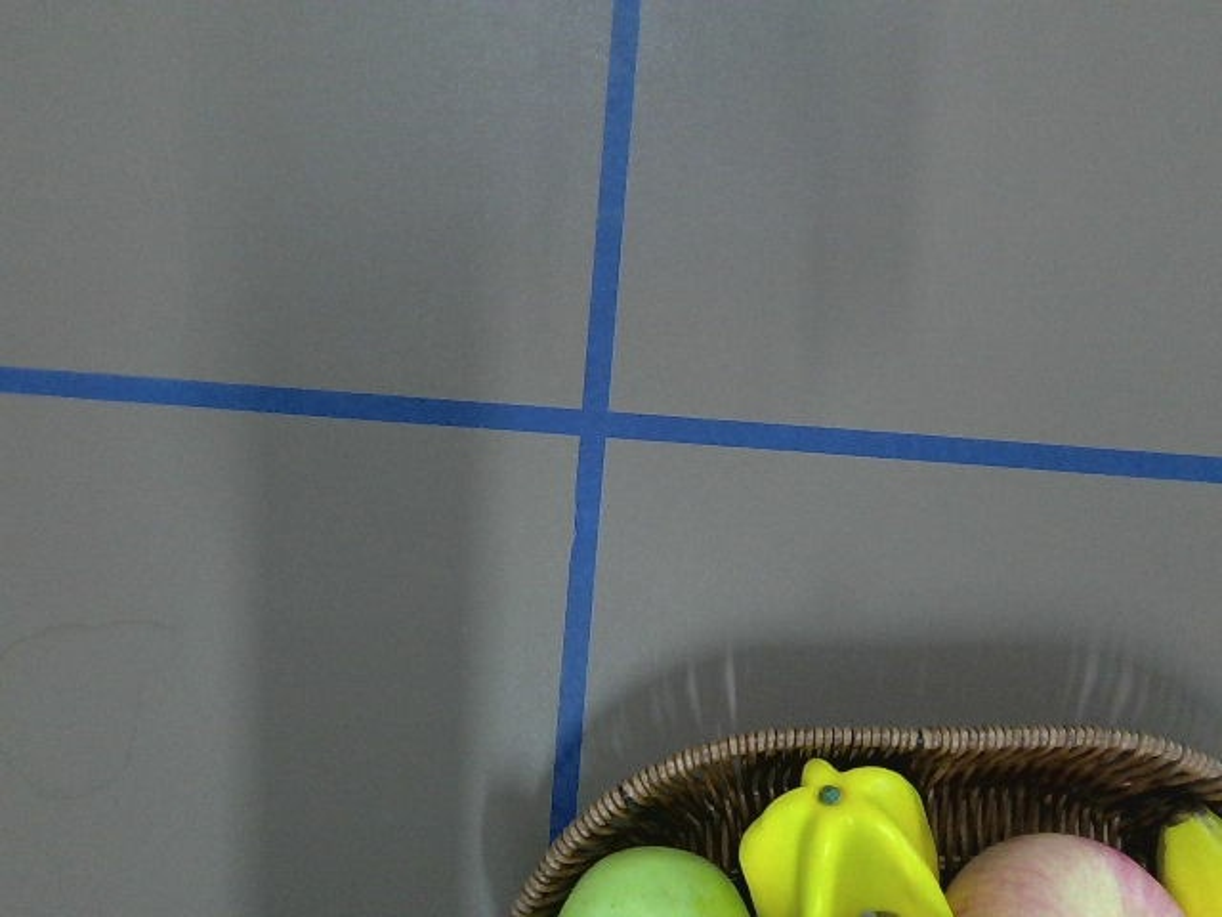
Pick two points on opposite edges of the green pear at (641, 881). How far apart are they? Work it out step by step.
Real size ≈ 5.1 cm
Edge pixels: (579, 881), (730, 881)
Apparent size = 730 − 579 = 151 px
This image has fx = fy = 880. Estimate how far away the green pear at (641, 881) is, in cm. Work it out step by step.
Distance = focal length × real size / apparent size = 880 × 5.1 / 151 = 29.7 cm
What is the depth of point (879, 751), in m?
0.30
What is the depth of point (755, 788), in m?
0.32
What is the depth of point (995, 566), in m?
0.34
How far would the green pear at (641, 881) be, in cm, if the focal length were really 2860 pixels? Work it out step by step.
Distance = focal length × real size / apparent size = 2860 × 5.1 / 151 = 96.6 cm
